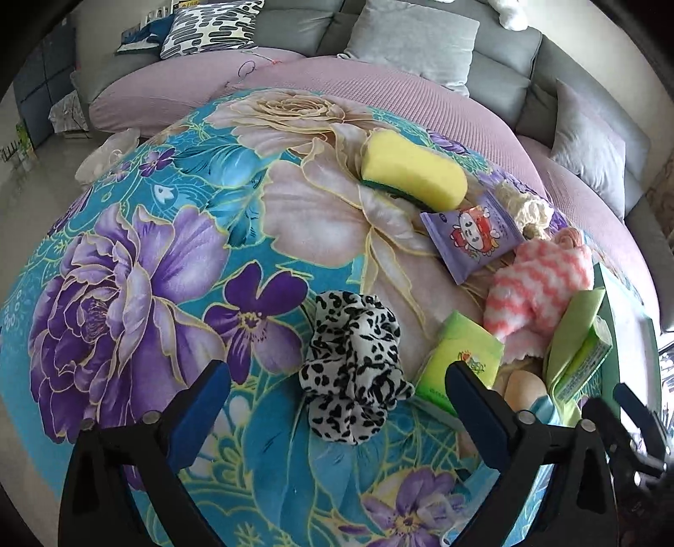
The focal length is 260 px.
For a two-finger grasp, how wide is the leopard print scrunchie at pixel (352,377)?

Side to side, the width of the leopard print scrunchie at pixel (352,377) is about 46mm.

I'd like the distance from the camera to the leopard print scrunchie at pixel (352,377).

The leopard print scrunchie at pixel (352,377) has a depth from the camera of 105mm.

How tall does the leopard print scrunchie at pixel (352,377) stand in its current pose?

As it sits, the leopard print scrunchie at pixel (352,377) is 40mm tall.

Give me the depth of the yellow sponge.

The distance between the camera and the yellow sponge comes out to 194mm.

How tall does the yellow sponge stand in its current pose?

The yellow sponge stands 32mm high.

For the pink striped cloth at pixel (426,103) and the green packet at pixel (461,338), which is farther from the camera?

Seen from the camera, of the pink striped cloth at pixel (426,103) and the green packet at pixel (461,338) the further one is the pink striped cloth.

